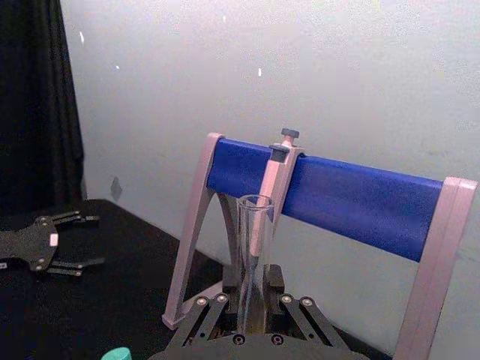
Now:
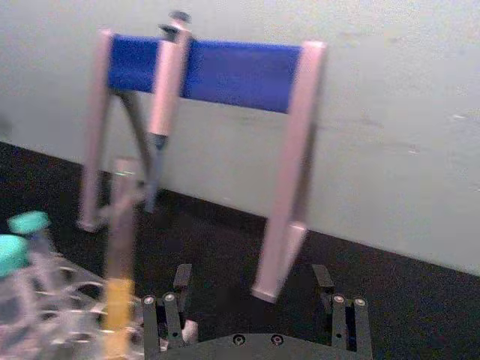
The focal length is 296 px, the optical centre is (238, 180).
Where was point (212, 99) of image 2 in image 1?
[318, 222]
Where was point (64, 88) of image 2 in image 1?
[168, 165]
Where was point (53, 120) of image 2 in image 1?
[155, 191]
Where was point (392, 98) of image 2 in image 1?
out of view
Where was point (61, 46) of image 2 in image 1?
[171, 130]
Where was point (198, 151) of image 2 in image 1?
[290, 248]
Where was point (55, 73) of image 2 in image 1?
[162, 151]
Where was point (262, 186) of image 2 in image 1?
[364, 303]
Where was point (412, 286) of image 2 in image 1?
out of view
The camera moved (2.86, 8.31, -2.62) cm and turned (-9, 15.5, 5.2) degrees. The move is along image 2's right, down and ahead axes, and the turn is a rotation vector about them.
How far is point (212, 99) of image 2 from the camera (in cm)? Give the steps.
In image 1: (318, 222)
Lens distortion: small
Without the rotation = (318, 222) rotated by (9, -15.5, -5.2) degrees = (237, 171)
Disparity in y = 171 - 99 = 72 px
Pixels from centre = 171 - 180 = -9 px
Depth = (focal length · move down - pixels from centre · move ahead) / disparity = (296 · 8.31 - (-9) · (-2.62)) / 72 = (2459.76 - 23.58) / 72 = 2436.18 / 72 = 33.8 cm
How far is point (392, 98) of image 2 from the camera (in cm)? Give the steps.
In image 1: out of view, so can't triangulate
Depth ≈ 37.3 cm
